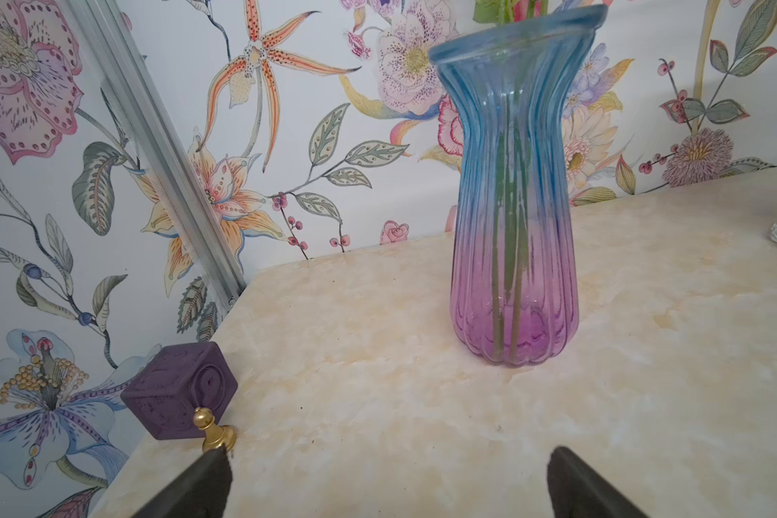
To center on the blue vase at (508, 69), the arm must translate right.
The stem at (63, 463) sits 36.3 centimetres from the gripper's fingertips.
Judging by the wrist camera, the tool tip reaches alignment with the blue vase at (508, 69) by moving up.
The forward distance from the fingertips along the gripper's axis to the blue vase at (508, 69) is 14.8 centimetres.
